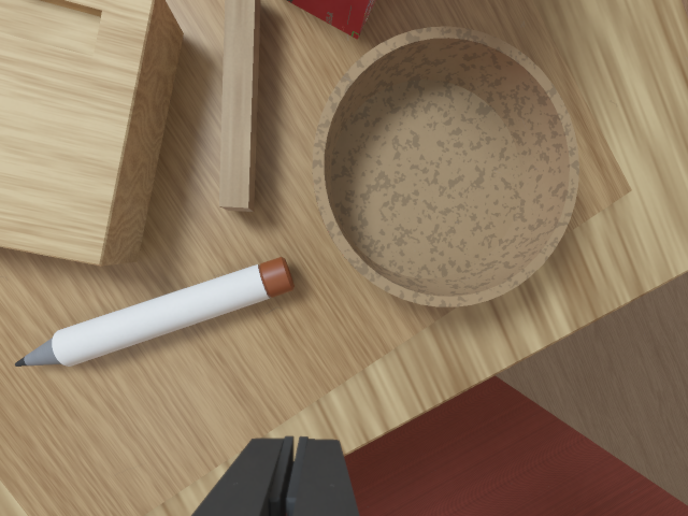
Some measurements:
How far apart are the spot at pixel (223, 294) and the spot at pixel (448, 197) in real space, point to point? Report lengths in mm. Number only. 93
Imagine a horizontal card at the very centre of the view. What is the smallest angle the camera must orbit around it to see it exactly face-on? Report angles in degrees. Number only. 7
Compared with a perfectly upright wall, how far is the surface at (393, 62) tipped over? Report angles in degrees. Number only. 9
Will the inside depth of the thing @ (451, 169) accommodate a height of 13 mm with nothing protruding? yes
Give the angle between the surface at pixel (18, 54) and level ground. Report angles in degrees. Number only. 0
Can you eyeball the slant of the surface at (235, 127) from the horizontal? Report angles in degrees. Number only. 0
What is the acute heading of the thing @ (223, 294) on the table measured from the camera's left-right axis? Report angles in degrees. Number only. 18
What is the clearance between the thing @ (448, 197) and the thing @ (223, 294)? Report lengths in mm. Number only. 20
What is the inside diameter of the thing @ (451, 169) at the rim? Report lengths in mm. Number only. 85
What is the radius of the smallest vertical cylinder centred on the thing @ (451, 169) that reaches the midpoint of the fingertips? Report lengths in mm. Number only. 85
